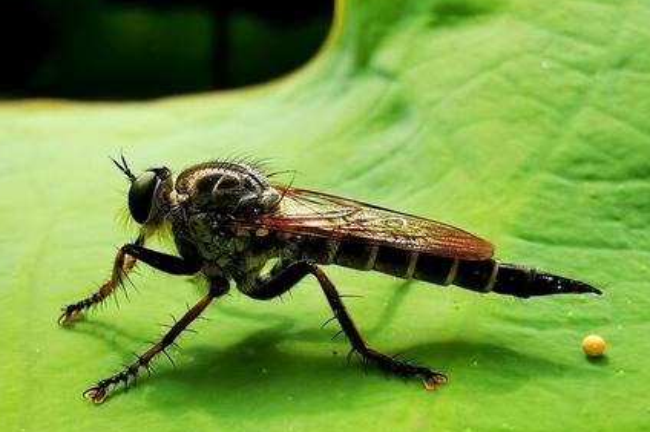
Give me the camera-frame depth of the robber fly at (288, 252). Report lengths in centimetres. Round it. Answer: 8 cm
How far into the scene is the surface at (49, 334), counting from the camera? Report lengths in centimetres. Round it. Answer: 8 cm
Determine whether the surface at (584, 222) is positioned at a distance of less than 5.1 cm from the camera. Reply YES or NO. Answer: NO
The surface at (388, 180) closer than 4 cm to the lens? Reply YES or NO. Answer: NO
